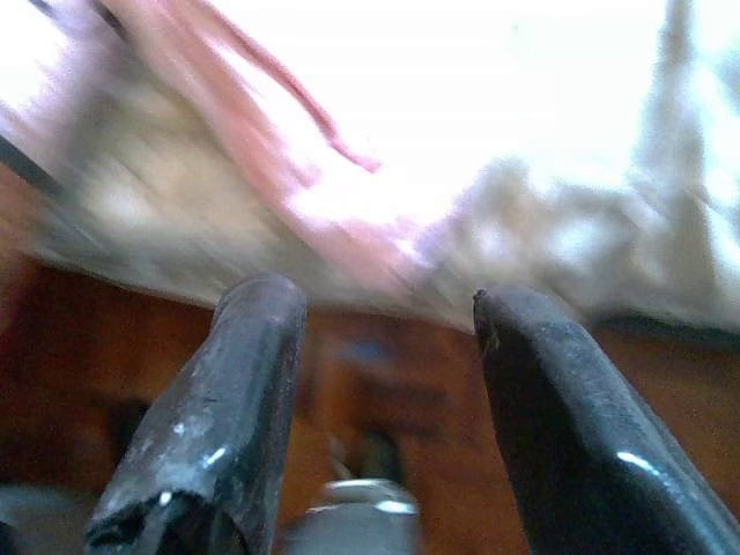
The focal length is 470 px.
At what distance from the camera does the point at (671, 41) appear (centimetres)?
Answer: 22.6 cm
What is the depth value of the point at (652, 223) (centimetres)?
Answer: 25.2 cm
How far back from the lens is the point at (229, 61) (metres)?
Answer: 0.199 m
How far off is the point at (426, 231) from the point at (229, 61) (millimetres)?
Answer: 125 mm
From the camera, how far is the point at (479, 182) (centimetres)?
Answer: 24.7 cm
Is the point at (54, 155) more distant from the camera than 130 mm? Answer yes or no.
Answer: yes
